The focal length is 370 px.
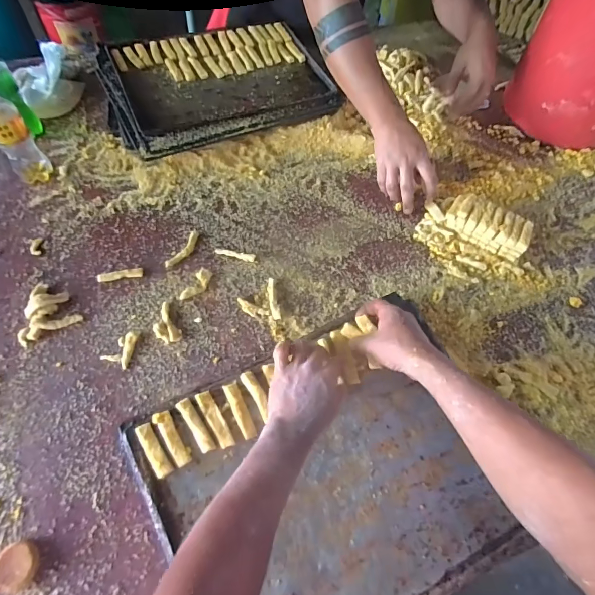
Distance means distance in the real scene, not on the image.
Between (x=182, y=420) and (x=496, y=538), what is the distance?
402 millimetres

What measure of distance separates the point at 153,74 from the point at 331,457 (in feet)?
2.794

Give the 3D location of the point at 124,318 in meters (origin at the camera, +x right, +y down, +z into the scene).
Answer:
(-0.265, 0.032, 0.559)

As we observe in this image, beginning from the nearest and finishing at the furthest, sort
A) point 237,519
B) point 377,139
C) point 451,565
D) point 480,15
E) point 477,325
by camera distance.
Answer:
point 237,519 → point 451,565 → point 477,325 → point 377,139 → point 480,15

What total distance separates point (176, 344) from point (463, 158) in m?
0.697

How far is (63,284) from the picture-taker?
0.577m

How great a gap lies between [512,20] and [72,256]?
1.301m

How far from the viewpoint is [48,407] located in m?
0.484

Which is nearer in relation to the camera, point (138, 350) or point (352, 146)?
point (138, 350)

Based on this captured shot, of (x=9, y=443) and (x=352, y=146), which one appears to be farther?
(x=352, y=146)

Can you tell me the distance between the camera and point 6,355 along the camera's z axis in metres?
0.516

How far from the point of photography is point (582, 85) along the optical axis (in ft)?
2.412

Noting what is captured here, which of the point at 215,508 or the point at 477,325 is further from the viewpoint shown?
the point at 477,325

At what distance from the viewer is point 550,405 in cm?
54.3

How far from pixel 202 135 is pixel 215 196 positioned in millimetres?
136

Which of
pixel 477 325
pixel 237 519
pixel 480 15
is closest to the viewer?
pixel 237 519

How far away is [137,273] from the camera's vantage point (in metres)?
0.596

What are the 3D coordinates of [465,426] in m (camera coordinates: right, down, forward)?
(0.170, 0.131, 0.376)

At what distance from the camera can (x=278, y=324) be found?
575 mm

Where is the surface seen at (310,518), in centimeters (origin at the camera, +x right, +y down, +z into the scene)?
(1.5, 26.4, 44.0)

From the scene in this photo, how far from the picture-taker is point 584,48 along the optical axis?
695mm

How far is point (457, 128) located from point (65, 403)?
3.031 feet

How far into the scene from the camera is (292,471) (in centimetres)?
37.5
